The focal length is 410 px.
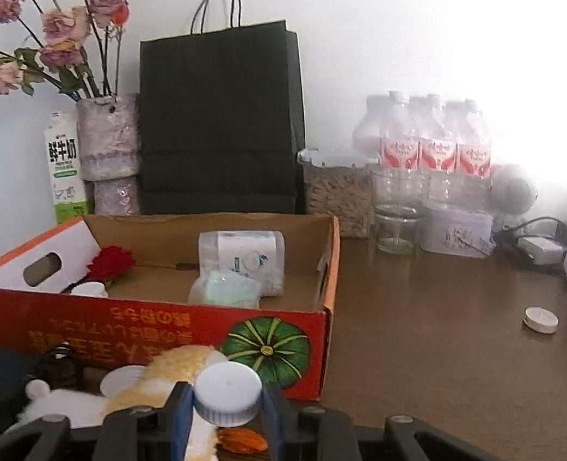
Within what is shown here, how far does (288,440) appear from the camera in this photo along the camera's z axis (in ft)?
0.296

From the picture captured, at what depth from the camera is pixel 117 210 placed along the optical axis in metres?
0.674

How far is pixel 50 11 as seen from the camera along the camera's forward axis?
0.483m

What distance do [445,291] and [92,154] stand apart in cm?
58.0

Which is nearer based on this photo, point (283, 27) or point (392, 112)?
point (283, 27)

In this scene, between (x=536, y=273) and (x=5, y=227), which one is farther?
(x=5, y=227)

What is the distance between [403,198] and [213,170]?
0.289m

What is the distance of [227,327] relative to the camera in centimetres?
24.8

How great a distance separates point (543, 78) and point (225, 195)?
1.925 feet

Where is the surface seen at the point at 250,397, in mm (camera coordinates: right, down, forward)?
(-10, 56, 128)

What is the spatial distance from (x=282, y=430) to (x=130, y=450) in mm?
42

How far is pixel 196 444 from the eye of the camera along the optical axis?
166mm

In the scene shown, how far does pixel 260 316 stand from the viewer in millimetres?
241

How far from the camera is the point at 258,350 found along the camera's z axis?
0.250 metres

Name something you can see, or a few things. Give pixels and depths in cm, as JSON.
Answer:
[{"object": "black paper bag", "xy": [221, 121], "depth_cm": 59.4}, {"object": "milk carton", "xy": [66, 170], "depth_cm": 68.4}, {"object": "small white disc", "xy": [541, 320], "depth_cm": 34.9}, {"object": "flower vase", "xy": [110, 148], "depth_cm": 62.9}, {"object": "pale blue bottle cap", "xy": [227, 393], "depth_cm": 12.8}]

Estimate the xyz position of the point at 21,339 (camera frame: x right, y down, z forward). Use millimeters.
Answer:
(-220, 86, 281)

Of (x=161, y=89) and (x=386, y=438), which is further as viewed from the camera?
(x=161, y=89)

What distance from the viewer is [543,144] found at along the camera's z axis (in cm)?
58.9
